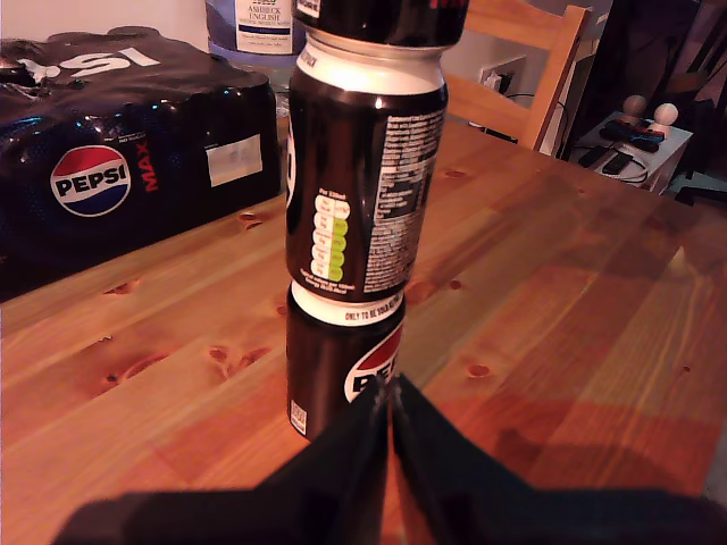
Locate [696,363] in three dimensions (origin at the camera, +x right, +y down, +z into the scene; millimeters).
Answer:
(257, 67, 407)

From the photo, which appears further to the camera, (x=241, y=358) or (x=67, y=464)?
(x=241, y=358)

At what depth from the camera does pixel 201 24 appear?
71.3cm

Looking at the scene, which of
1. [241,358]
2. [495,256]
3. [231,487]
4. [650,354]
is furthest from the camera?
[495,256]

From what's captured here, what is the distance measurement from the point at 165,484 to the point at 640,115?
2.049m

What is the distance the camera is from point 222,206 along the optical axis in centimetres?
50.4

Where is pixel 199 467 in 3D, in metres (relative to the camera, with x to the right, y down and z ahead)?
(-0.099, 0.108, 0.297)

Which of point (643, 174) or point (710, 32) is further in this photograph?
point (710, 32)

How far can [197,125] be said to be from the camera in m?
0.450

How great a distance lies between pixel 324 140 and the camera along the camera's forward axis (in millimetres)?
193

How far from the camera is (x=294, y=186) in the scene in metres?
0.217

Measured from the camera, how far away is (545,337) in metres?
0.415

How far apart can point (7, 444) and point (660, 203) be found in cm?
68.0

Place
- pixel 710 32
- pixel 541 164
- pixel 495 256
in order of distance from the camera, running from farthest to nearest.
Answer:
pixel 710 32 → pixel 541 164 → pixel 495 256

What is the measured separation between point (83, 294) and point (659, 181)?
1.855 meters

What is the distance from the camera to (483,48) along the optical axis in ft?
4.500

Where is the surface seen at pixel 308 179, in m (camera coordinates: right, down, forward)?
(-0.025, -0.040, 0.207)

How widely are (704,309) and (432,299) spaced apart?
25.0 cm

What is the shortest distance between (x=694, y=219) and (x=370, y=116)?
566mm

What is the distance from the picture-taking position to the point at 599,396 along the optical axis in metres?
0.370

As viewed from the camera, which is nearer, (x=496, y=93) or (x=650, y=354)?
(x=650, y=354)

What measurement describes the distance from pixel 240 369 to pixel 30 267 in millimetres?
185

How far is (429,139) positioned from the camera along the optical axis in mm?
200
